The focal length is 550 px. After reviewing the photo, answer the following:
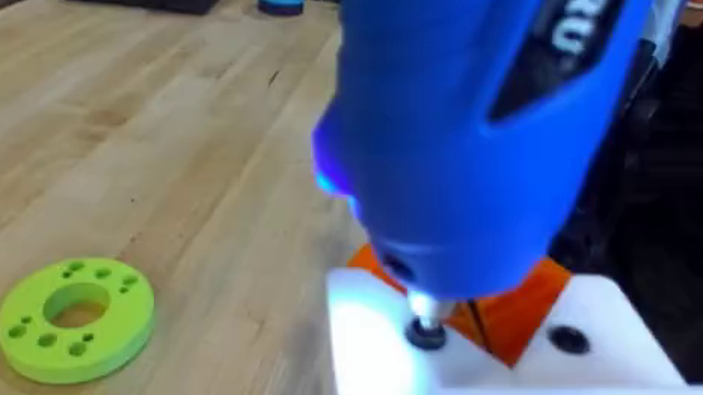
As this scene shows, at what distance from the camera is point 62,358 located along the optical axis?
29.0 centimetres

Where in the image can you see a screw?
(429,336)

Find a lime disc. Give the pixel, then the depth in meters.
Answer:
(76,317), 0.333 meters

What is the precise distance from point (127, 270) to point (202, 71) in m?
0.368

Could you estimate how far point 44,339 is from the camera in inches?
11.82

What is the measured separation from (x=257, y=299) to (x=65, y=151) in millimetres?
250

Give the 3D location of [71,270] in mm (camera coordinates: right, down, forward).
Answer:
(-180, 47, 341)

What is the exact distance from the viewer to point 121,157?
1.586ft

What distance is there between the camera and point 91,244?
15.33 inches

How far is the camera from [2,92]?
1.808 feet

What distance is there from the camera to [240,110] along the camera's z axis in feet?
1.918

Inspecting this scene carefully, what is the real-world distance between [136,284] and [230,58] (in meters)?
0.429

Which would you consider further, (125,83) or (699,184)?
(699,184)

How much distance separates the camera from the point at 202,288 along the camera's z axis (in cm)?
37.2

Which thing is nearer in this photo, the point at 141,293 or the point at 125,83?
the point at 141,293

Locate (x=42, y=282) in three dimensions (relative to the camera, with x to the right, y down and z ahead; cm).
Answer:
(-19.2, 5.3, 32.9)

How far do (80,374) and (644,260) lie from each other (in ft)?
5.485

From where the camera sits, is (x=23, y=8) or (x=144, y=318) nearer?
(x=144, y=318)

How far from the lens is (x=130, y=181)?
458mm
